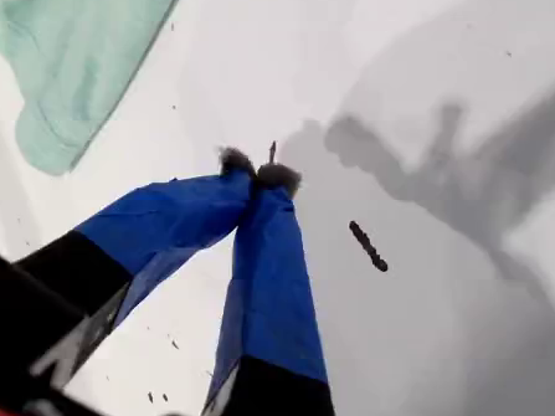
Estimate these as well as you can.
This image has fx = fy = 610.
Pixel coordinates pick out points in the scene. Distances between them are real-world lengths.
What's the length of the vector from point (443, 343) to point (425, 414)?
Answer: Approximately 2.0 cm
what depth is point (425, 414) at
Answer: Approximately 15.4 cm
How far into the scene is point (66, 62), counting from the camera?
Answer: Approximately 24.9 cm
